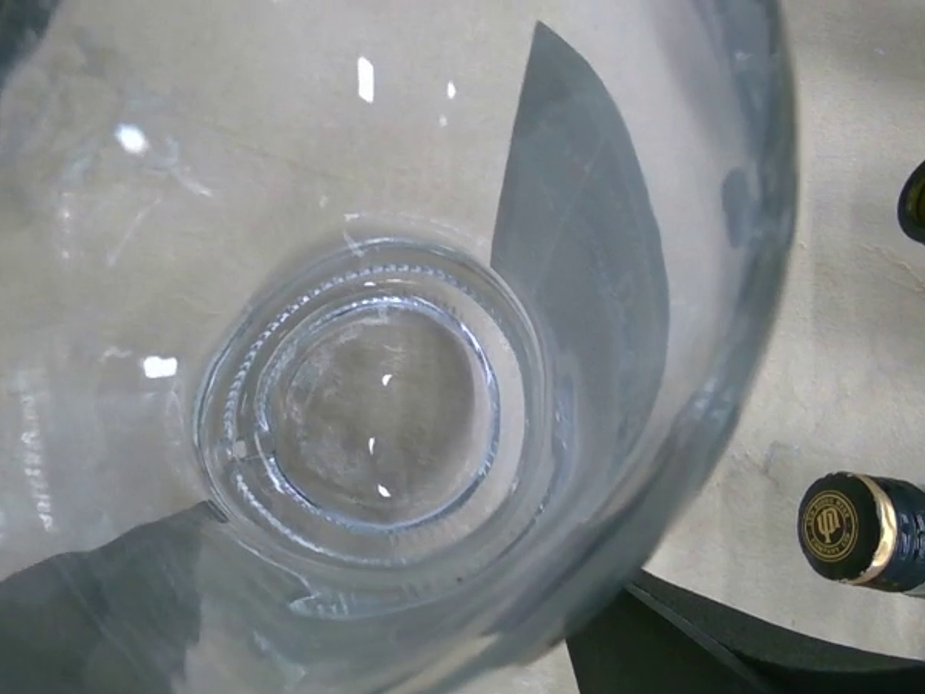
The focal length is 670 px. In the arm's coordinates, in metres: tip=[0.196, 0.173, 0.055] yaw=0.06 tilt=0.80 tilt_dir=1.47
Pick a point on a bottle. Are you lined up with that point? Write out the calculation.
Bottle: pixel (896, 535)
Going straight down, the gripper lands at: (354, 509)
Error right in the picture ≈ 0.123 m
Error up in the picture ≈ -0.002 m
Picture right, in the arm's axes = (cos(yaw), sin(yaw)) = (cos(0.06), sin(0.06)) = (0.998, 0.060)
Picture up, in the arm's axes = (-sin(yaw), cos(yaw)) = (-0.060, 0.998)
Move = error right × picture right + error up × picture up = 0.123 × (0.998, 0.060) + (-0.002) × (-0.060, 0.998) = (0.123, 0.005) m
Target = tip + move = (0.196, 0.173) + (0.123, 0.005) = (0.319, 0.178) m
Distance to move = √(0.123² + 0.005²) = 0.123 m
Lined up (within 0.02 m)? 0.123 ≥ 0.02, so no
